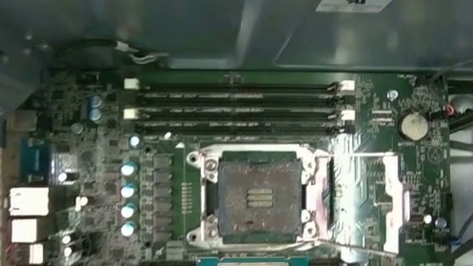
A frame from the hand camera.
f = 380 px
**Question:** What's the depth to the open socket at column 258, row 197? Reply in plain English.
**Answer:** The camera is 0.270 m from the open socket at column 258, row 197.

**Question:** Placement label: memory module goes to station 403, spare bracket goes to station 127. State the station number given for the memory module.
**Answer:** The memory module goes to station 403.

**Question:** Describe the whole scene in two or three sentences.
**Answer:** A green circuit board is mounted inside a grey metal case. A square processor socket with a silver metal frame sits near the middle, with long dark memory slots above it. Small components, a round coin-shaped battery and some connectors are spread around the board.

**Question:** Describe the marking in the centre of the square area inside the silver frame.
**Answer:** A small, pale yellowish striped patch

